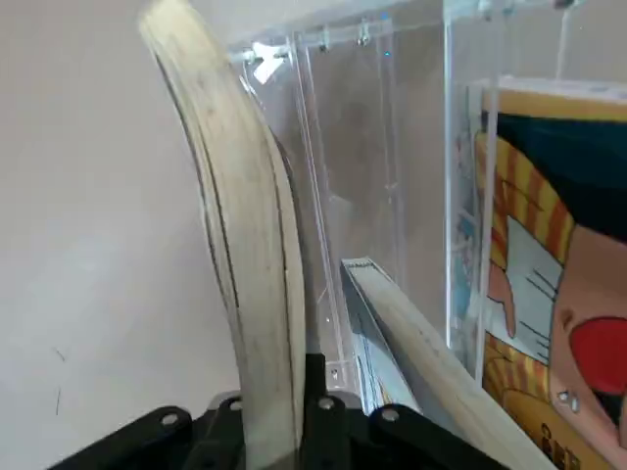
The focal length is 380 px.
Hey, which is nearer the camera, the book seen at column 234, row 245 or the long three-layer storage rack seen at column 392, row 126? Use a full sentence.
From the camera's viewpoint, the closer of the book seen at column 234, row 245 and the long three-layer storage rack seen at column 392, row 126 is the book.
How far is the surface at column 1, row 320 from the long three-layer storage rack seen at column 392, row 126? Use a full sentence.
From the surface at column 1, row 320 to the long three-layer storage rack seen at column 392, row 126 it is 42.8 cm.
Check which of the surface at column 475, row 161 and the surface at column 59, row 414 is farther from the camera. Use a full sentence.
Between the surface at column 475, row 161 and the surface at column 59, row 414, the one lying at greater depth is the surface at column 59, row 414.
I'm trying to figure out if the surface at column 28, row 358 or the surface at column 398, row 369 is closer to the camera. Which? Use a full sentence.
Between the surface at column 28, row 358 and the surface at column 398, row 369, the lens is nearest to the surface at column 398, row 369.
How far does the surface at column 28, row 358 sit from the book seen at column 234, row 245? Use a full sentence.
Between the book seen at column 234, row 245 and the surface at column 28, row 358, the distance is 45.3 cm.
Measure the surface at column 398, row 369 to the surface at column 102, row 316, straight line. Use a full sentence.
distance from the surface at column 398, row 369 to the surface at column 102, row 316 is roughly 32.4 cm
From the camera's point of view, is the surface at column 1, row 320 more than 28 cm away? (yes/no)
Yes
how far apart the surface at column 140, row 148 and the surface at column 475, row 161
Use a full sentence.
Between the surface at column 140, row 148 and the surface at column 475, row 161, the distance is 27.2 cm.
